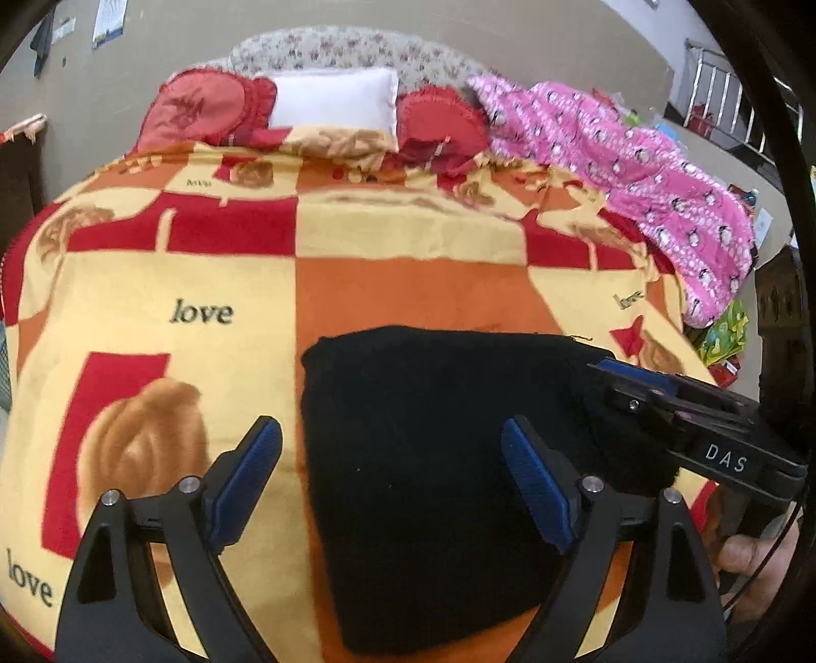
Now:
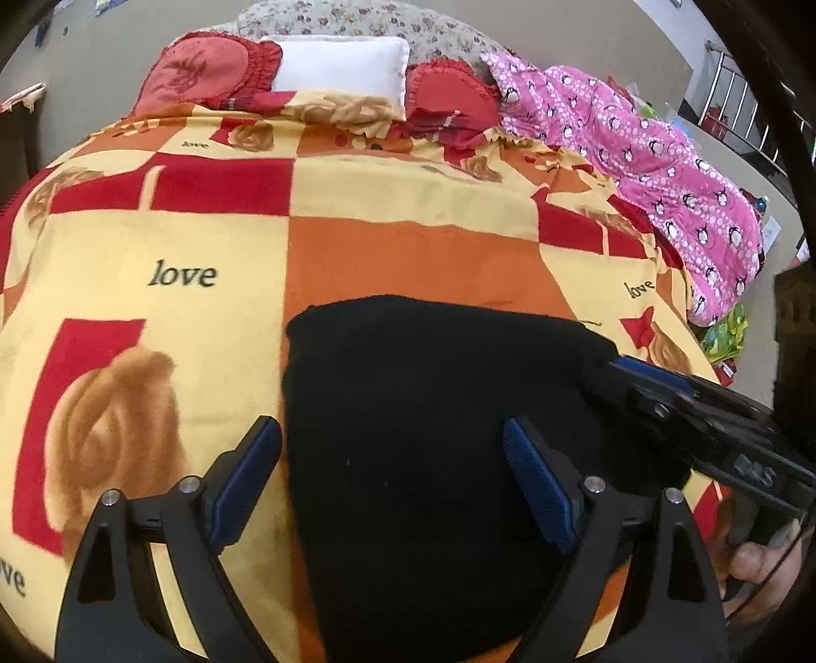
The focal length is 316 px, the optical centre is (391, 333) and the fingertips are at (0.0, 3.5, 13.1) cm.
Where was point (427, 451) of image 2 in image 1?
[426, 459]
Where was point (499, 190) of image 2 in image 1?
[486, 219]
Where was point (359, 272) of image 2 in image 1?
[362, 306]
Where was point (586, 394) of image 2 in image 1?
[580, 401]
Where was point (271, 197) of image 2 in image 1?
[277, 239]
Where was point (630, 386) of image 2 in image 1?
[608, 385]
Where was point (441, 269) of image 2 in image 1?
[436, 298]
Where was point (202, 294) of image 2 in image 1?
[221, 329]
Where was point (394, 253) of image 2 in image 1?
[393, 286]
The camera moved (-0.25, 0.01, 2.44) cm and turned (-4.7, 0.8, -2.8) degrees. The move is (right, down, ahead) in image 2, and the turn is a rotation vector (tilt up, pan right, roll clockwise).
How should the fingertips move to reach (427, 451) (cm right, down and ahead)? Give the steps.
Same point in image 1: (426, 459)
Lens distortion: too large to triangulate
Depth by eye ≈ 10.9 cm
Right of the camera ≈ 1.3 cm
Down from the camera ≈ 4.3 cm
Offset = (right, down, depth) - fingertips = (1.3, 4.3, 10.9) - (0.0, 3.5, 13.1) = (1.3, 0.8, -2.2) cm
Between the fingers? yes
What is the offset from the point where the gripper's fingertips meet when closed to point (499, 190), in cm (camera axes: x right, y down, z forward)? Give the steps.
Same point in image 1: (486, 219)
Lens distortion: too large to triangulate
Depth by eye ≈ 27.5 cm
Right of the camera ≈ 10.6 cm
Down from the camera ≈ -14.1 cm
Offset = (right, down, depth) - fingertips = (10.6, -14.1, 27.5) - (0.0, 3.5, 13.1) = (10.6, -17.6, 14.4) cm
Between the fingers? no
